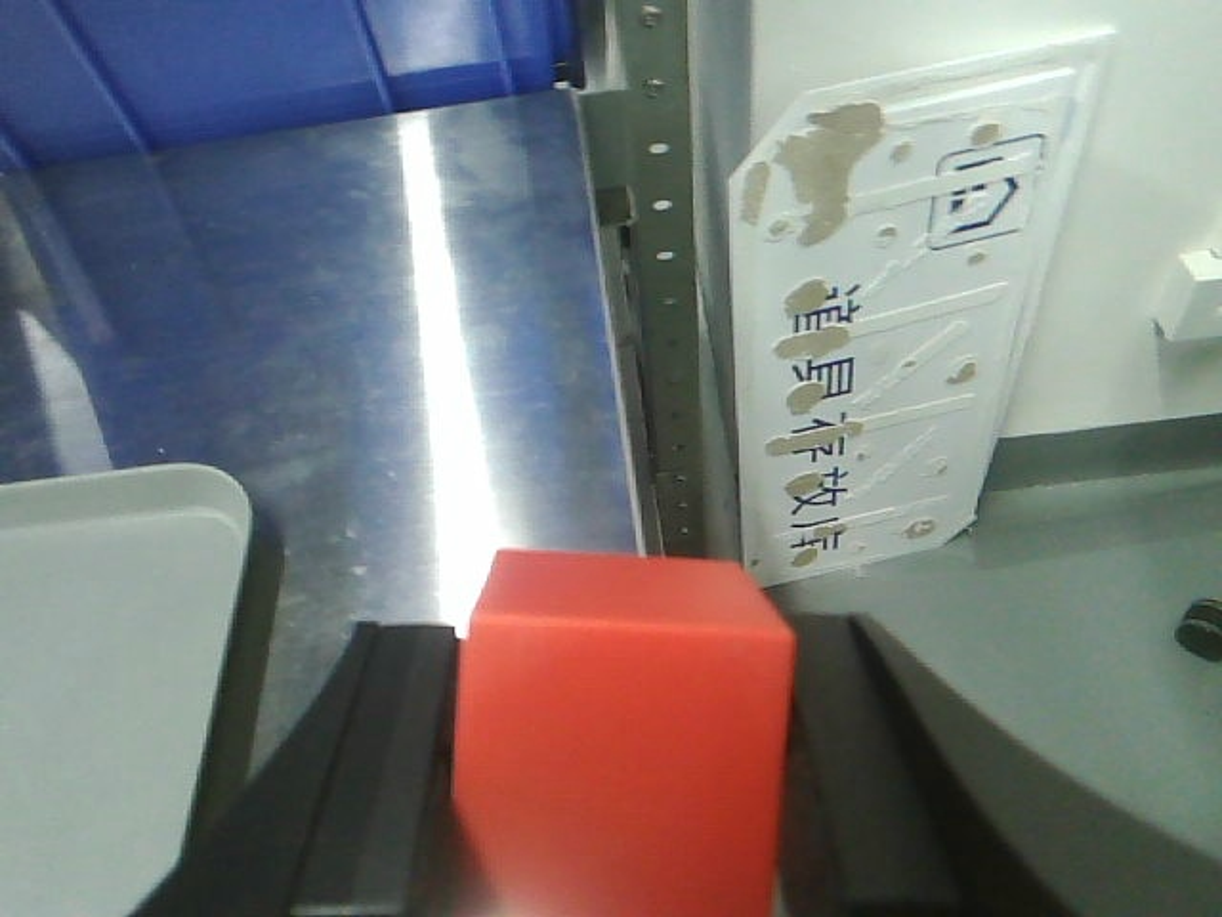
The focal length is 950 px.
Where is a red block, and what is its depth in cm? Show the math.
Pixel: (625, 682)
Opposite edges: (456, 729), (784, 747)
Size in pixels = √((784 - 456)² + (747 - 729)²) = 328 px
Real size ≈ 3.2 cm
Depth = focal length × real size / size in pixels = 950 × 3.2 / 328 = 9.3 cm
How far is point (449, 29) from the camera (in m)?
0.49
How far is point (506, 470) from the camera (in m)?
0.35
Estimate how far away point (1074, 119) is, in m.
0.81
